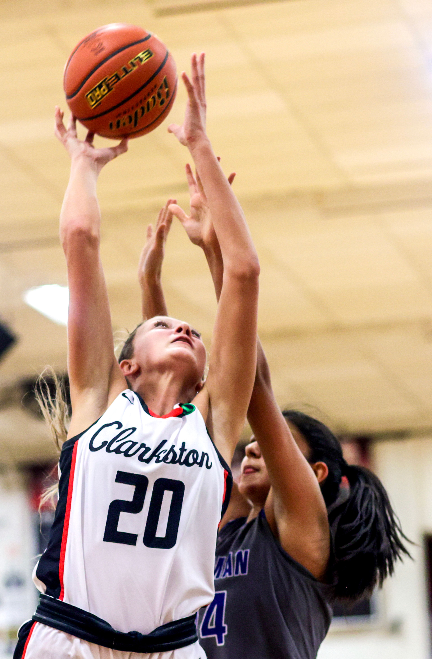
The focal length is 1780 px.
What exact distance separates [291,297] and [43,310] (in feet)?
5.95

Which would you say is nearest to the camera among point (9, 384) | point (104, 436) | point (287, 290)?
point (104, 436)

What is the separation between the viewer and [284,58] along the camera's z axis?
24.9ft

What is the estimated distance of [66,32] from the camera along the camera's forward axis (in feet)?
24.0

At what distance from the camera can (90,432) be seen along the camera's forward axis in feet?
12.5

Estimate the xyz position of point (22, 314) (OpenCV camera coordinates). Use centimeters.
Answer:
(-145, -11, 1332)

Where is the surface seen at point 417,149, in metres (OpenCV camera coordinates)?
(1.01, -0.90, 8.92)

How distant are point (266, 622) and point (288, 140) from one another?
15.0 ft

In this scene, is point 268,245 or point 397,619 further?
point 397,619

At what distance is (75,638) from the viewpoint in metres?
3.49

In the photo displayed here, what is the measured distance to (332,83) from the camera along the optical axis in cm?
787

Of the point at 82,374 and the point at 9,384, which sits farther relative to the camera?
the point at 9,384

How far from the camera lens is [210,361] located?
4246 millimetres

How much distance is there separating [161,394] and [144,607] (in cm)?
79

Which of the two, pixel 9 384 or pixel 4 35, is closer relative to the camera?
pixel 4 35

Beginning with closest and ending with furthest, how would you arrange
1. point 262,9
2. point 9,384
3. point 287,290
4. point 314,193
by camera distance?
1. point 262,9
2. point 314,193
3. point 287,290
4. point 9,384

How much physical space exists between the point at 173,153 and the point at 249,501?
3656 mm

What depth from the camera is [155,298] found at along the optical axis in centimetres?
530

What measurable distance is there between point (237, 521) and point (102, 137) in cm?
120

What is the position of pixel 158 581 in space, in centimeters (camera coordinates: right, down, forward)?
(-12, 51, 359)

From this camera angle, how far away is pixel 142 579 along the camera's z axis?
3.58m

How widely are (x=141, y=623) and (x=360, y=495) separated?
1.53 metres

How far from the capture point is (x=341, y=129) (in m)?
8.52
